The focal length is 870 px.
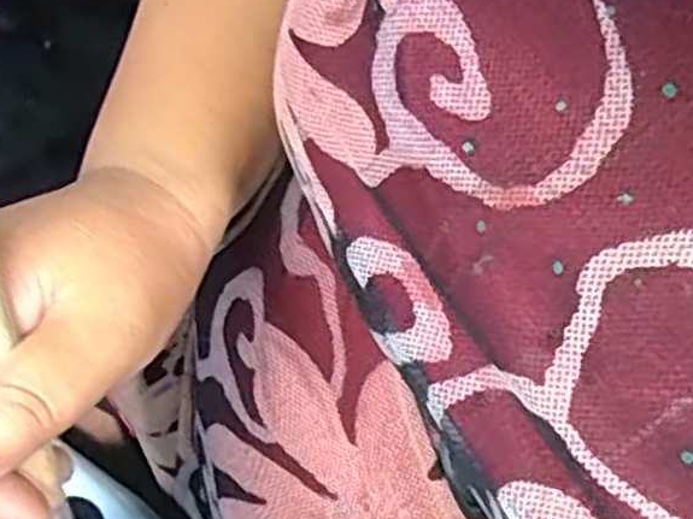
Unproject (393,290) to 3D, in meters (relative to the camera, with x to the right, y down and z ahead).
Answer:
(0.012, 0.008, 0.229)

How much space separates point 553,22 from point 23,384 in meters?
0.147

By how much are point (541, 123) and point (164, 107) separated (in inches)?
5.20

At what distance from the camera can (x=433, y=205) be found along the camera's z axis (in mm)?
214

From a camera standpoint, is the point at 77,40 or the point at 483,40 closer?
the point at 483,40

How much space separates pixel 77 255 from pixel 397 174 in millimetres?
87

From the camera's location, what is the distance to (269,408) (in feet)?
1.037

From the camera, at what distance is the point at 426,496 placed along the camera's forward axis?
0.279m

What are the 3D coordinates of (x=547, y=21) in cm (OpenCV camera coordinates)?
(4.4, -5.3, 19.3)

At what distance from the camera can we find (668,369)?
0.176 metres

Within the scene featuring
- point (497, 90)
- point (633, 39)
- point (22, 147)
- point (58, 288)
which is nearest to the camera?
point (633, 39)

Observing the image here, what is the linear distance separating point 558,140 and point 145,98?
0.147 m

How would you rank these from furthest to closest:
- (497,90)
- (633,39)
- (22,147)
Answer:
(22,147), (497,90), (633,39)

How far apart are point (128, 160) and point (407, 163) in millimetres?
99

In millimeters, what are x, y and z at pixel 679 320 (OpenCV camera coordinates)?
(65, 12, 176)

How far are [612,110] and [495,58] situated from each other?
0.030m

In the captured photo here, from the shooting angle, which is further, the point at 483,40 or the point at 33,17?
the point at 33,17

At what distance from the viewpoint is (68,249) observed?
8.99 inches

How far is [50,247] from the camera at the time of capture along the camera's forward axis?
0.227 m

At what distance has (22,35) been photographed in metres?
0.671

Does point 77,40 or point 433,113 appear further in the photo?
point 77,40

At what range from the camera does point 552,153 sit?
0.195 m

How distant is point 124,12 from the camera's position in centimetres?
73.2
